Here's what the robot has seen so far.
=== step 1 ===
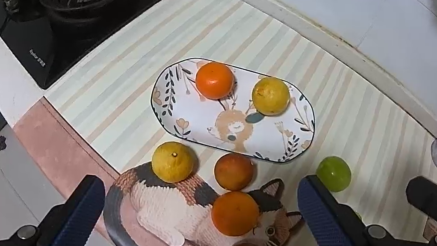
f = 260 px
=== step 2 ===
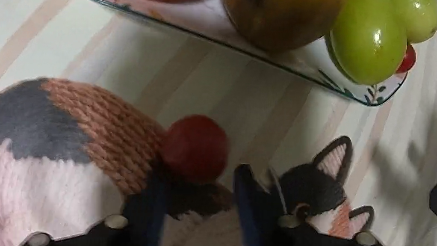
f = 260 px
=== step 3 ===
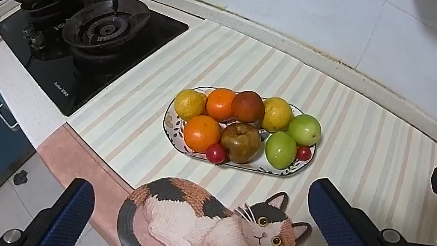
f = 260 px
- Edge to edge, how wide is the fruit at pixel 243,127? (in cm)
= 6.6
